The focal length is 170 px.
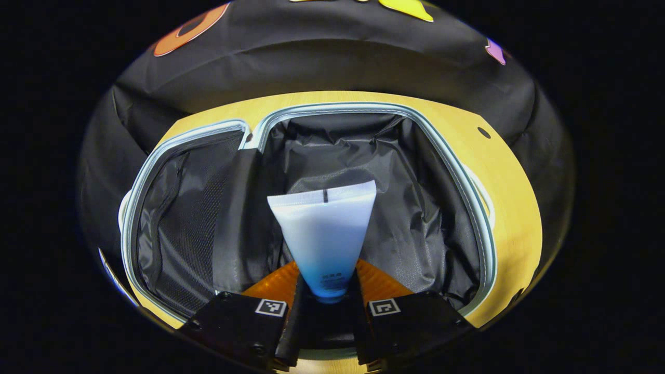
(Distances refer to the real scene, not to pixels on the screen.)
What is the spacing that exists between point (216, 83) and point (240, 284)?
19.22 inches

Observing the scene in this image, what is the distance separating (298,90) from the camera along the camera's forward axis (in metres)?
0.350

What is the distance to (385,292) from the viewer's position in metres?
0.080

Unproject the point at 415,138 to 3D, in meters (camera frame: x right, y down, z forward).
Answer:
(0.120, -0.082, 0.204)

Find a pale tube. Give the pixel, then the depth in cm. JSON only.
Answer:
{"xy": [324, 234], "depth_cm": 7.2}

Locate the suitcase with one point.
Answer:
(483, 218)

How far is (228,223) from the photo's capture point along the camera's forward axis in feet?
0.375

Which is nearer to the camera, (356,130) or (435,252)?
(435,252)

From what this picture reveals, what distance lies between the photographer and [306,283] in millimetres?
103

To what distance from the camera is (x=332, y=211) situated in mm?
66

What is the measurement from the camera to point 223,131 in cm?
18.6

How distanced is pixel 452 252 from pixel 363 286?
129mm

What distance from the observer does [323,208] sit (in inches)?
2.57

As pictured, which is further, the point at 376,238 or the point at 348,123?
the point at 348,123

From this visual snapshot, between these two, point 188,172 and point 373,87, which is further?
point 373,87

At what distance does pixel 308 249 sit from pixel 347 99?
39.1cm

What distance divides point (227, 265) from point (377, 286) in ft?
0.353

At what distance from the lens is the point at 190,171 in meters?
0.169

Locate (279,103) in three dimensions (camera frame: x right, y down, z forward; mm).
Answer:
(-123, -233, 330)

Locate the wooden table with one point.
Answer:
[511, 197]
